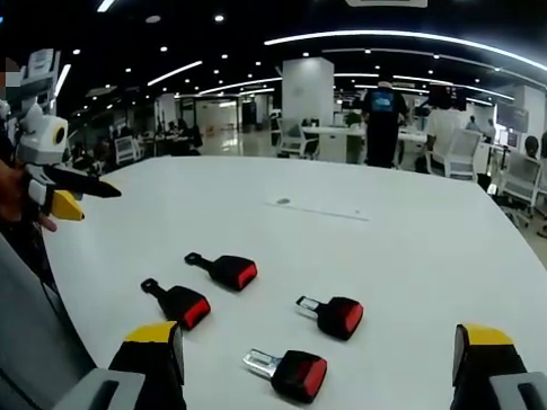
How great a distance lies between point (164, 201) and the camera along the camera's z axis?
2.734 ft

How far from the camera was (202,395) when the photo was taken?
0.188 m

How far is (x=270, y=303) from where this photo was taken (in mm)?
328

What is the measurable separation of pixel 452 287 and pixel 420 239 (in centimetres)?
17.5

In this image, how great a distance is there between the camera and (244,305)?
327 mm

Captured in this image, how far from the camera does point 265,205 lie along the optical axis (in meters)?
0.710

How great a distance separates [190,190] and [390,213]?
2.399 ft

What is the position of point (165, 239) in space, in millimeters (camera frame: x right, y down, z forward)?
(-270, 79, 544)

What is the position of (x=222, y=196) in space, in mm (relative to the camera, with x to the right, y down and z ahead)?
(-177, -31, 820)

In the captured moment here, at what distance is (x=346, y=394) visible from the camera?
7.06 inches

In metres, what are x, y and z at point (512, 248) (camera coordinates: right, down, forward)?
(0.585, 0.095, 0.358)

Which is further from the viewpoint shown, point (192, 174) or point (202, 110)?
point (202, 110)

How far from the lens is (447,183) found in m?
0.899

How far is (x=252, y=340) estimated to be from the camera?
265 millimetres

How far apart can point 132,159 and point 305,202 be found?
13.467 feet

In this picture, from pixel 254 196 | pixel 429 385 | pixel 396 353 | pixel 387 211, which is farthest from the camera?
pixel 254 196

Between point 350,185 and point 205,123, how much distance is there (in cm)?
595.9

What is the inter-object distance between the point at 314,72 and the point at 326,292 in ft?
17.446

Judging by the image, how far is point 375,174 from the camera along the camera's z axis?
103.6 centimetres

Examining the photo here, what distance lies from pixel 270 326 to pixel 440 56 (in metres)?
6.260

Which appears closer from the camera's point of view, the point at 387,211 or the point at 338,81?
the point at 387,211

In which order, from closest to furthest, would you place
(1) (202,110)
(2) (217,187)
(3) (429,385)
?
(3) (429,385) < (2) (217,187) < (1) (202,110)

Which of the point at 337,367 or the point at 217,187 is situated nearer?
the point at 337,367
